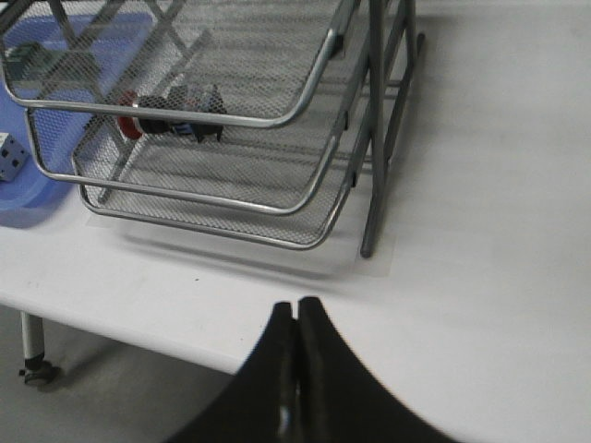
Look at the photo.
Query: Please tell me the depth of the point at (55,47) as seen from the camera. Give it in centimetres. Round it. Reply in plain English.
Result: Roughly 37 cm.
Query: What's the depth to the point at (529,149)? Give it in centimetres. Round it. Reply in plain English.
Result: Its depth is about 41 cm.
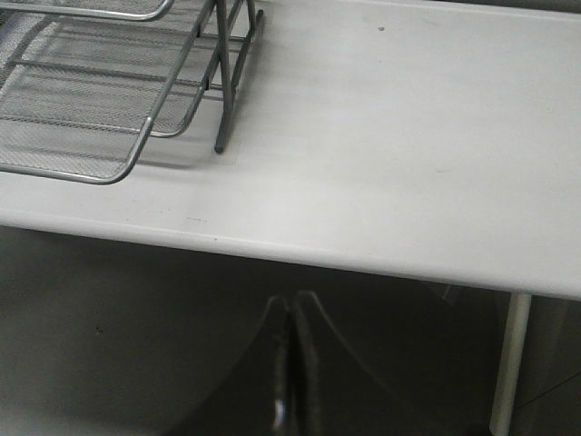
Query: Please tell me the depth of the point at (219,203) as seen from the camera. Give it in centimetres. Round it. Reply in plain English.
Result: Roughly 46 cm.
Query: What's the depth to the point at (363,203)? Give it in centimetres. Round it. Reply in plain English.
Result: Its depth is about 46 cm.
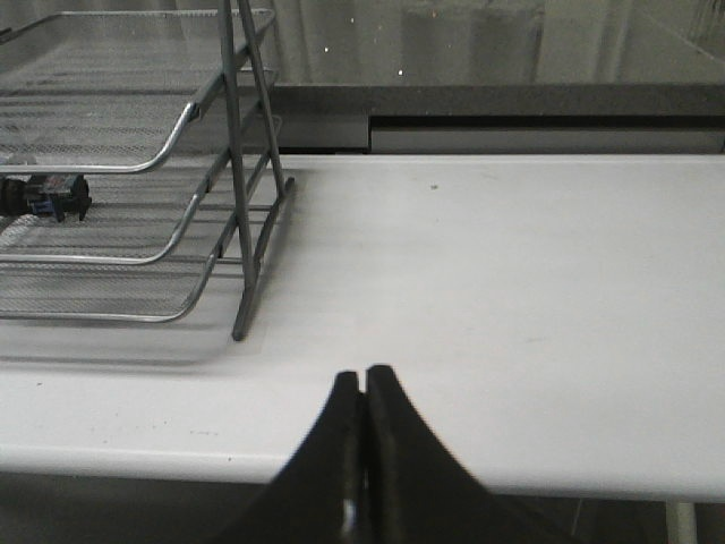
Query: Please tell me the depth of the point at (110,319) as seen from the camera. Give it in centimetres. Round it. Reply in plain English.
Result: Roughly 43 cm.
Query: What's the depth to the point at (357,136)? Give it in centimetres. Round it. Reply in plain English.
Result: Its depth is about 74 cm.
